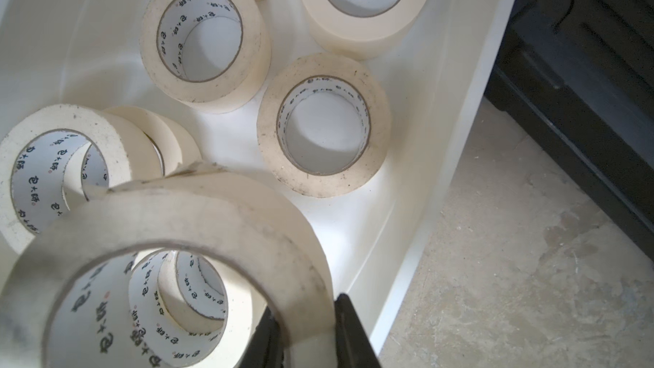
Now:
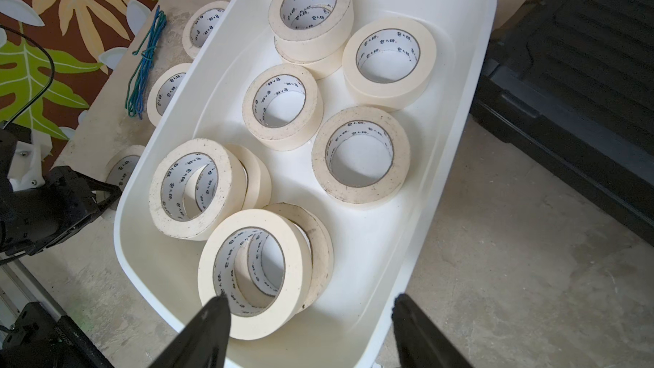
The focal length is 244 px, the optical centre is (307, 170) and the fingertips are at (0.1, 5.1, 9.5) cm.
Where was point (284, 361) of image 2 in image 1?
out of view
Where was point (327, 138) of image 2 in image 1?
[278, 102]
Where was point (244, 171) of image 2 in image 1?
[155, 152]
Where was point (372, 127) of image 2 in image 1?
[342, 86]
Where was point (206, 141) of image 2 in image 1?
[77, 109]
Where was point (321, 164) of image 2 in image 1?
[271, 142]
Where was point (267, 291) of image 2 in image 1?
[208, 311]
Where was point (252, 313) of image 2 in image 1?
[187, 356]
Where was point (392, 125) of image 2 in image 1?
[370, 86]
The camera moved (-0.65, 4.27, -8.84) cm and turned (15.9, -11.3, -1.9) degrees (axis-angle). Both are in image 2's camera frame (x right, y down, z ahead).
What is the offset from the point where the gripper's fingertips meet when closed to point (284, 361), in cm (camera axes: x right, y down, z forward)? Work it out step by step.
Same point in image 1: out of view, so can't triangulate
Depth ≈ 22.8 cm
Right of the camera ≈ -2.2 cm
Down from the camera ≈ 16.7 cm
From the fingertips = (right, down, depth) - fingertips = (-2.2, 16.7, 22.8) - (0.1, 5.1, 9.5) = (-2.3, 11.6, 13.3) cm
Between the fingers? no
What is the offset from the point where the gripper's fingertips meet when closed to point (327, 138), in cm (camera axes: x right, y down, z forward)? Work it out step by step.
Same point in image 1: (278, 102)
Lens distortion: small
Corrected for the turn = (278, 102) rotated by (-15.9, 11.3, 1.9) degrees = (328, 172)
Shift in y = 172 - 138 = 34 px
Pixels from centre = 172 - 170 = 2 px
Depth = (focal length × move down - pixels from centre × move ahead) / shift = (244 × 4.27 - 2 × (-8.84)) / 34 = (1041.88 - (-17.68)) / 34 = 1059.56 / 34 = 31.2 cm
Right of the camera ≈ 2.5 cm
Down from the camera ≈ -3.8 cm
From the fingertips = (right, down, depth) - fingertips = (2.5, -3.8, 31.2) - (0.1, 5.1, 9.5) = (2.4, -8.9, 21.7) cm
Between the fingers? no
